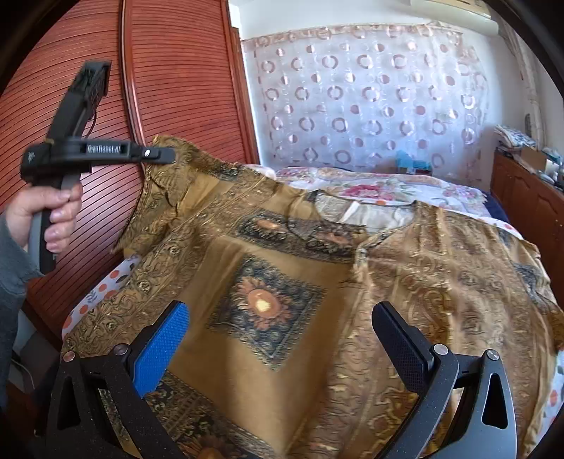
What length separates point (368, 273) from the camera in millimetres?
217

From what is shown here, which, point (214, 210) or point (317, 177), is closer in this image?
point (214, 210)

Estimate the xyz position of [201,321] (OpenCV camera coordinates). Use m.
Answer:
(-0.081, 0.081, 0.198)

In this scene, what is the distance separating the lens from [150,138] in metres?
0.710

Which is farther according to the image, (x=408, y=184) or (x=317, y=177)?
(x=317, y=177)

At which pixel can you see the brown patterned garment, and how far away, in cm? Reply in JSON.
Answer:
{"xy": [268, 281], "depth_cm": 23.1}

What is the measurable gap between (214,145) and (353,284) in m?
1.085

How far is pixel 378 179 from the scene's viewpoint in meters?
1.127

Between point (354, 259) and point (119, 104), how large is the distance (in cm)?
97.4

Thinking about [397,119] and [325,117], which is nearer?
[397,119]

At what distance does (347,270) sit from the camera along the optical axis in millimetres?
226

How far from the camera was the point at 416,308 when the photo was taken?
0.545ft

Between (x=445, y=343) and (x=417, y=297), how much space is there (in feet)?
0.188

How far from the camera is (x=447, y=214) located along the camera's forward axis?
28.2cm

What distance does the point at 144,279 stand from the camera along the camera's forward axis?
0.875ft

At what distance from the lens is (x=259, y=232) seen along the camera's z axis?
1.021 feet

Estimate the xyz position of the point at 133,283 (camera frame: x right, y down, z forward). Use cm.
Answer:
(-21.4, 6.2, 25.9)

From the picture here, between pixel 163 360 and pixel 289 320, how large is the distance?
0.129m
